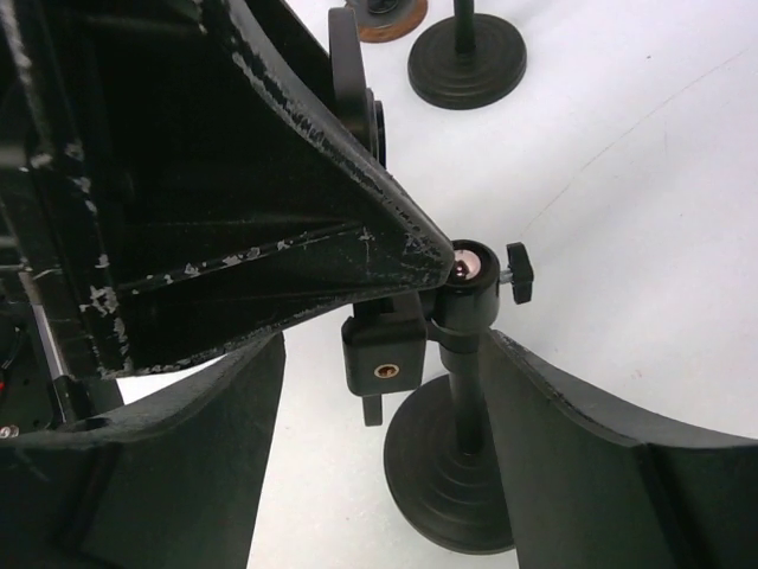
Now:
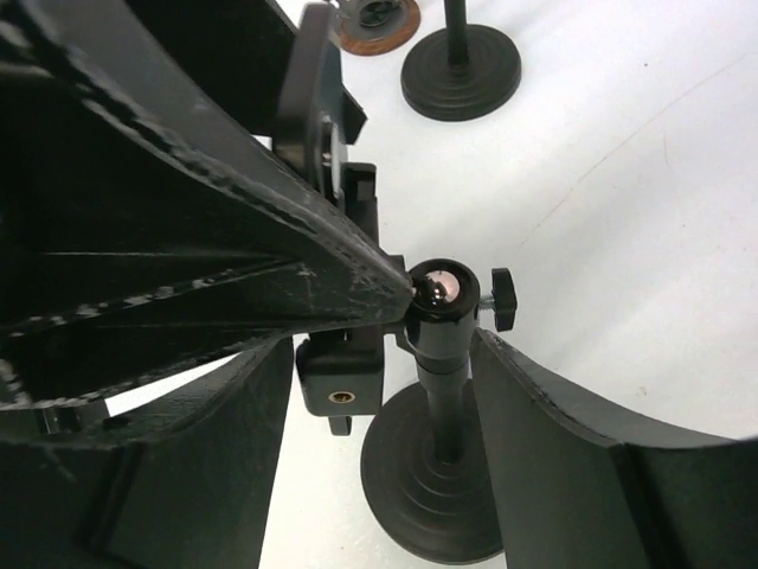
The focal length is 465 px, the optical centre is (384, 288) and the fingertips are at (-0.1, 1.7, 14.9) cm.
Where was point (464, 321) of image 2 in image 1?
[486, 295]
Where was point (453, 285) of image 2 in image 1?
[474, 262]
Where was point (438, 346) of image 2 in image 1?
[463, 321]
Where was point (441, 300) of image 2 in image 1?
[463, 277]
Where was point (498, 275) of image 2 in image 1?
[513, 249]
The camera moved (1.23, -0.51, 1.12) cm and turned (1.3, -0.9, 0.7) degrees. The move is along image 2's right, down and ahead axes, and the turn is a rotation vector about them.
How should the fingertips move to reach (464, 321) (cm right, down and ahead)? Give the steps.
Match in image 1: (486, 295)
Lens distortion: small
Corrected for the turn = (486, 295) rotated by (-1.3, 0.9, -0.7) degrees = (494, 304)
Shift in x = 494 - 464 = 30 px
Pixels from centre = 494 - 384 = 110 px
Depth = (focal length * move right - pixels from centre * move ahead) / shift = (465 * 1.23 - 110 * 1.12) / 30 = (571.95 - 123.2) / 30 = 448.75 / 30 = 15.0 cm
Right of the camera = (x - centre x) * depth / focal length = (464 - 384) * 15.0 / 465 = 2.6 cm
Down from the camera = (y - centre y) * depth / focal length = (321 - 288) * 15.0 / 465 = 1.1 cm
Offset = (right, down, depth) - fingertips = (2.6, 1.1, 15.0) - (-0.1, 1.7, 14.9) = (2.7, -0.6, 0.1) cm
Would the fingertips close on that exact spot? maybe
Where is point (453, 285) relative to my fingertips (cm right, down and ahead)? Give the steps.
Match in image 1: (474, 262)
Lens distortion: small
Corrected for the turn = (474, 262) rotated by (-1.3, 0.9, -0.7) degrees = (481, 271)
Shift in x = 481 - 453 = 28 px
Pixels from centre = 481 - 384 = 97 px
Depth = (focal length * move right - pixels from centre * move ahead) / shift = (465 * 1.23 - 97 * 1.12) / 28 = (571.95 - 108.64) / 28 = 463.31 / 28 = 16.5 cm
Right of the camera = (x - centre x) * depth / focal length = (453 - 384) * 16.5 / 465 = 2.4 cm
Down from the camera = (y - centre y) * depth / focal length = (285 - 288) * 16.5 / 465 = -0.1 cm
Offset = (right, down, depth) - fingertips = (2.4, -0.1, 16.5) - (-0.1, 1.7, 14.9) = (2.5, -1.8, 1.6) cm
Would the fingertips close on that exact spot? no
